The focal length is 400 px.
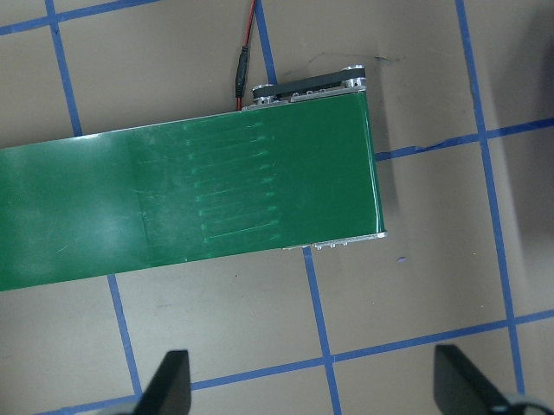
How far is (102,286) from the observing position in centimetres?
49.9

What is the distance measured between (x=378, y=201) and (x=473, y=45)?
23.5 centimetres

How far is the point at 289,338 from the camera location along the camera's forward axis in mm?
509

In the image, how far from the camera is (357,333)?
1.673 feet

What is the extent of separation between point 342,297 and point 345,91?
253mm

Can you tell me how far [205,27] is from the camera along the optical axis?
476 millimetres

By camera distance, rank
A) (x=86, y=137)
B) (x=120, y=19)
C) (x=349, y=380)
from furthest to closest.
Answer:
(x=349, y=380), (x=120, y=19), (x=86, y=137)

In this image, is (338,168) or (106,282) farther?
(106,282)

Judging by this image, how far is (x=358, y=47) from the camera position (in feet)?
1.58

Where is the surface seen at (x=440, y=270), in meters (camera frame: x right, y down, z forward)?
(0.199, 0.083, 0.505)

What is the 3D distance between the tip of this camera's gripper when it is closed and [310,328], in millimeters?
363

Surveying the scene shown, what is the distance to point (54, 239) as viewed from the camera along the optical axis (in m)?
0.43

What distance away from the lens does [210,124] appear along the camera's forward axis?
1.374 feet

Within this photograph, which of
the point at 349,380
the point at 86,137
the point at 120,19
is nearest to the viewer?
the point at 86,137

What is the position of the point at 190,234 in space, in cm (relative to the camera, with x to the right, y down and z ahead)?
(-9.9, 3.2, 42.8)

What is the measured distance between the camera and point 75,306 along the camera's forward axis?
500 millimetres

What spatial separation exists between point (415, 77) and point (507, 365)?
1.273 ft

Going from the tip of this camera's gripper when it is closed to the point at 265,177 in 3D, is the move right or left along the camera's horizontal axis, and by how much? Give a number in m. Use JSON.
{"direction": "left", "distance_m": 0.029}

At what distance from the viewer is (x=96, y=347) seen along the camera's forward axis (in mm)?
506

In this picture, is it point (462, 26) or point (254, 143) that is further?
point (462, 26)

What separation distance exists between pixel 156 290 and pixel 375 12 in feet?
1.42

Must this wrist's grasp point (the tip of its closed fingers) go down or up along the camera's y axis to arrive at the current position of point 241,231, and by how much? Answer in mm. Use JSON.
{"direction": "up", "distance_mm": 32}

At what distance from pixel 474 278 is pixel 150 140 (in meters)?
0.42

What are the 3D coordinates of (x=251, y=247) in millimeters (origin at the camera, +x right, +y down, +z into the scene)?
(-33, 46, 429)

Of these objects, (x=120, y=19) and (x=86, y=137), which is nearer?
(x=86, y=137)

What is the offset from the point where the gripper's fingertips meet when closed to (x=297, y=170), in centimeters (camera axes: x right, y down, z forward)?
(0.5, -9.6, 26.5)

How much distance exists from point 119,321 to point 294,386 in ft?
0.78
